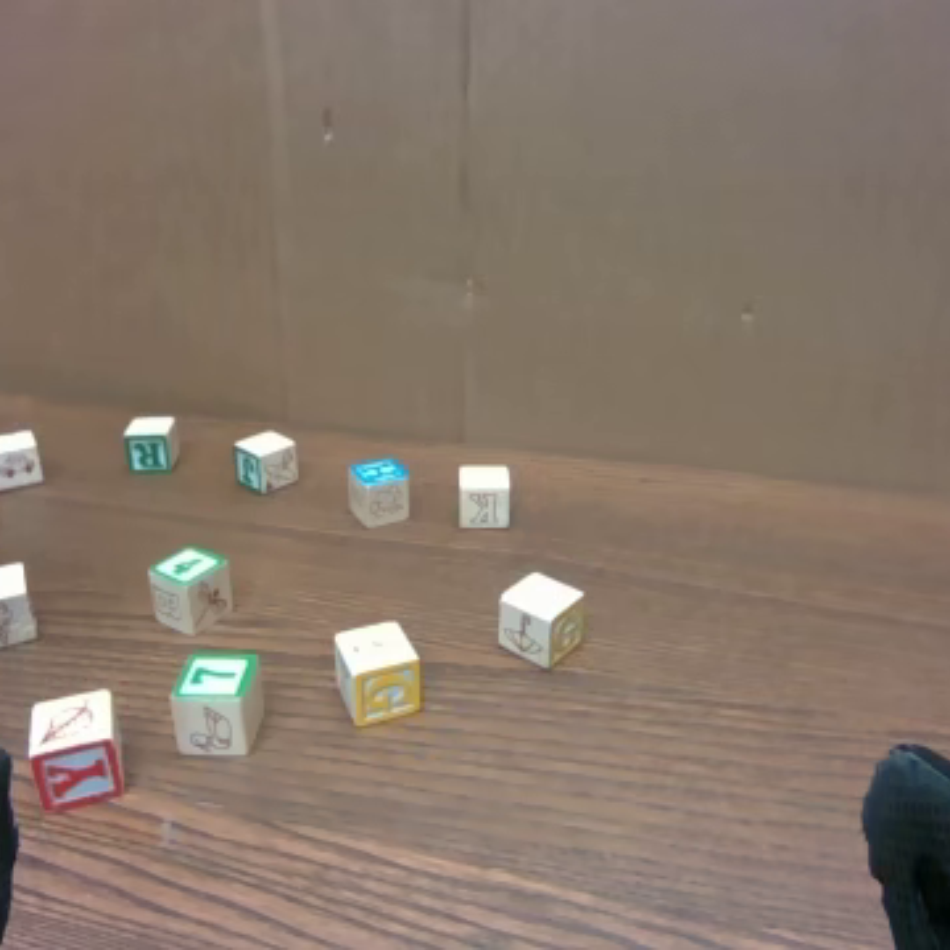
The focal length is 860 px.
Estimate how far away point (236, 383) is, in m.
0.695
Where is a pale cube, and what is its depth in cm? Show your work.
Pixel: (217, 690)
Opposite edges: (217, 653), (217, 753)
Span in pixels = 753 - 653 = 100 px
Real span ≈ 4.1 cm
Depth = focal length * real span / span in pixels = 860 * 4.1 / 100 = 35.3 cm
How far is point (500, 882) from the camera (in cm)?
30.0
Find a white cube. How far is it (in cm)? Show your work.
Pixel: (539, 632)
Opposite edges: (503, 599), (581, 638)
Span in pixels = sqrt((581 - 503)^2 + (638 - 599)^2) = 87 px
Real span ≈ 4.3 cm
Depth = focal length * real span / span in pixels = 860 * 4.3 / 87 = 42.5 cm
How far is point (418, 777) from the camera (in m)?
0.344
